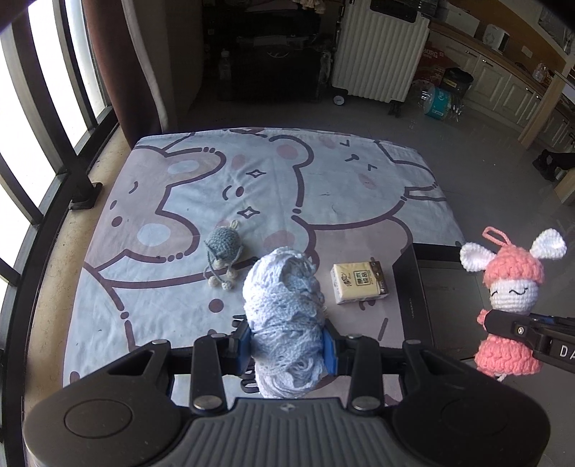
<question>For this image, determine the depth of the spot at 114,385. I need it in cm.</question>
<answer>About 5.8 centimetres</answer>
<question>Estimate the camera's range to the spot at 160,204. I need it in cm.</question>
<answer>About 44.6 centimetres</answer>
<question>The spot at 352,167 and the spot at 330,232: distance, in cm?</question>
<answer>About 19.4 centimetres</answer>
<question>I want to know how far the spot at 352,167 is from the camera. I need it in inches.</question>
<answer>About 21.1 inches</answer>
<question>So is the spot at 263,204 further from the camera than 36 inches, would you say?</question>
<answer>No</answer>
